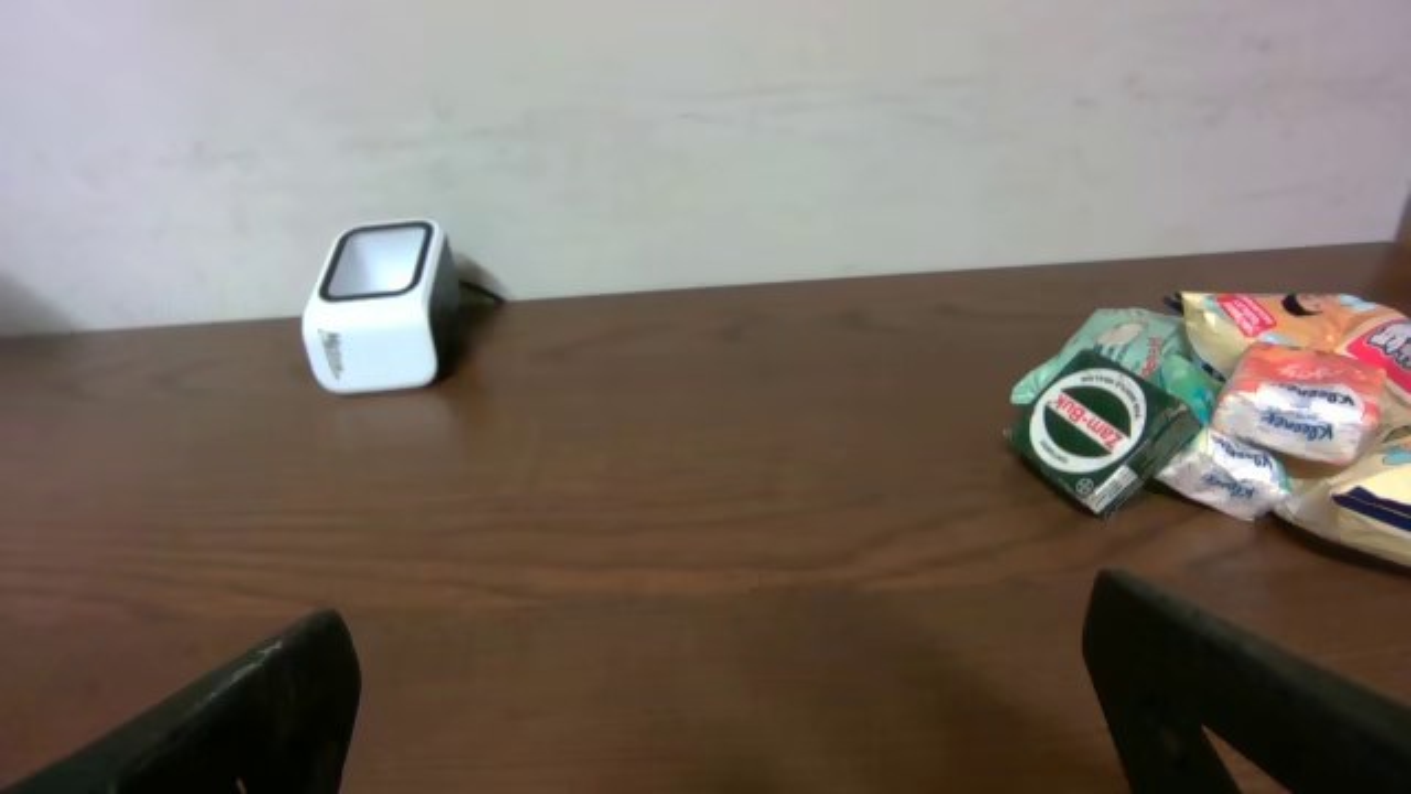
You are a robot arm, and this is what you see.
1. how wide the dark green Zam-Buk box is? (in centimetres) Return JSON.
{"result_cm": 6.3}
